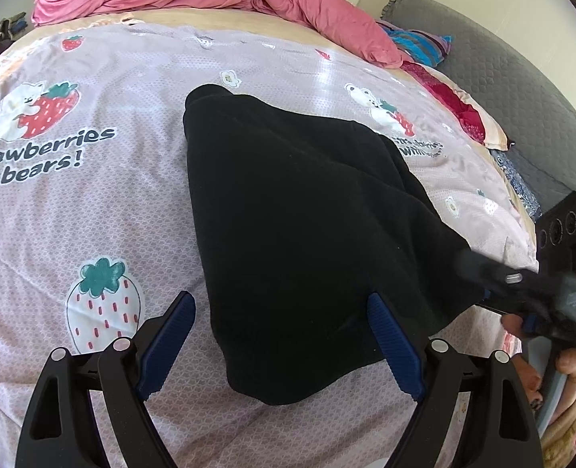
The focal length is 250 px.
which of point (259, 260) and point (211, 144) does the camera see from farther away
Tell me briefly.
Comparing point (259, 260) with point (211, 144), the object at greater depth is point (211, 144).
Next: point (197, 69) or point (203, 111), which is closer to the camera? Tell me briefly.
Comparing point (197, 69) and point (203, 111), the smaller distance from the camera belongs to point (203, 111).
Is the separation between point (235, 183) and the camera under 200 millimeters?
Yes
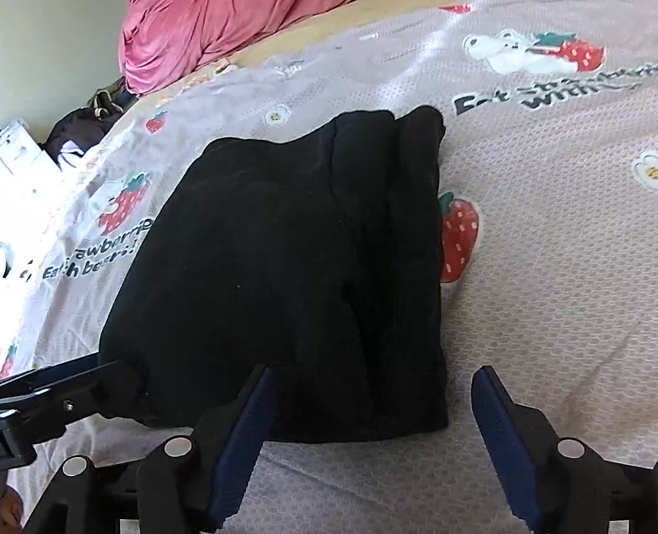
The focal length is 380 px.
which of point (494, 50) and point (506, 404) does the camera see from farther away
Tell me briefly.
Comparing point (494, 50) with point (506, 404), the object at greater depth is point (494, 50).
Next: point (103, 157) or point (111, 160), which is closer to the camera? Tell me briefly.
Comparing point (103, 157) and point (111, 160), the smaller distance from the camera belongs to point (111, 160).
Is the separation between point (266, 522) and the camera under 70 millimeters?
No
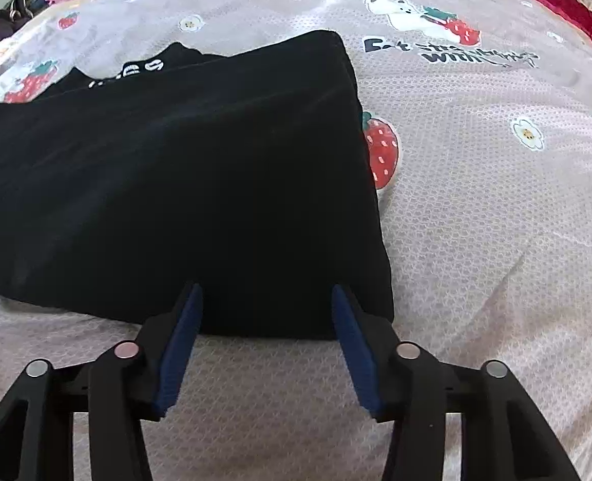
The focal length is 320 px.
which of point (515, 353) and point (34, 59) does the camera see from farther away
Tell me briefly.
Comparing point (515, 353) with point (34, 59), the object at greater depth is point (34, 59).
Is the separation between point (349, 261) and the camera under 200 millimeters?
Yes
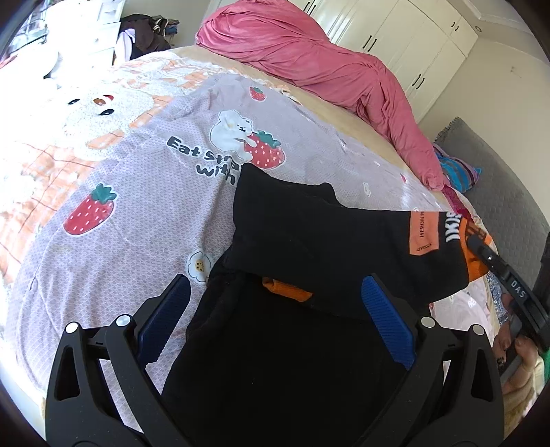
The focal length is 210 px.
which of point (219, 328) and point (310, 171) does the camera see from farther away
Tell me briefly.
Comparing point (219, 328) with point (310, 171), the object at greater depth is point (310, 171).
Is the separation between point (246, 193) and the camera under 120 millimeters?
No
